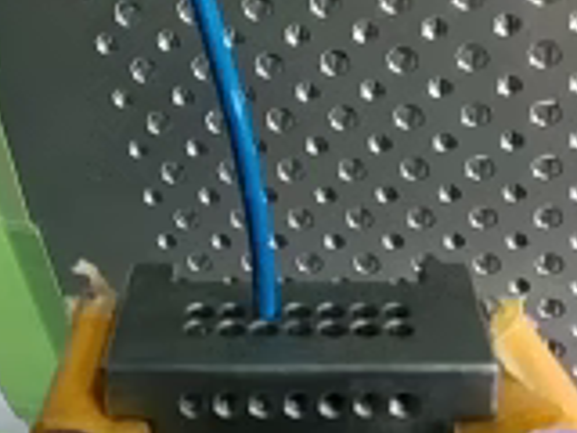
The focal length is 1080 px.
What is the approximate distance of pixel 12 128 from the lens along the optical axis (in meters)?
0.359

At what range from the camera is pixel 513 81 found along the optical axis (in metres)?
0.317

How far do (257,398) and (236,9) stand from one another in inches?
8.47

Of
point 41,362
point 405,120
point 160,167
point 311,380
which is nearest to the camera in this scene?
point 311,380

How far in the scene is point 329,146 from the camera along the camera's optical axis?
340 millimetres

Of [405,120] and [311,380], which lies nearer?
[311,380]

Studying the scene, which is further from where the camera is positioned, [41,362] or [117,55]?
[41,362]

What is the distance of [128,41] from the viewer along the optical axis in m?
0.328

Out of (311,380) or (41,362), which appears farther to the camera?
(41,362)

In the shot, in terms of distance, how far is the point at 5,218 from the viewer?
0.387 metres

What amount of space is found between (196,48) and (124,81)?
2.8cm

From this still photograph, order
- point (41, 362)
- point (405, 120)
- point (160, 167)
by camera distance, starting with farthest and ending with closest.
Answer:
point (41, 362) > point (160, 167) > point (405, 120)

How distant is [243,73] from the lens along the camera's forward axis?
12.90 inches

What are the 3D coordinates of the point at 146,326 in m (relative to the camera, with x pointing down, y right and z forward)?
(0.012, -0.016, 0.119)

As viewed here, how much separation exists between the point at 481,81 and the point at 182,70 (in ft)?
0.296

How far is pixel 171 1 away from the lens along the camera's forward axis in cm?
31.5

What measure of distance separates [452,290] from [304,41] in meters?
0.202

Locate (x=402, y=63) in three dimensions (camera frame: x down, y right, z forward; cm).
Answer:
(-4.5, 3.4, 31.9)

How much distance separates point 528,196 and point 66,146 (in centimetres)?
15.1

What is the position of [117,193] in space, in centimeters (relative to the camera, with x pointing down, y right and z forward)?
(-0.8, -5.9, 37.0)

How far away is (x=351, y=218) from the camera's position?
36.1cm

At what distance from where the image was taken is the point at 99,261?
0.393 metres
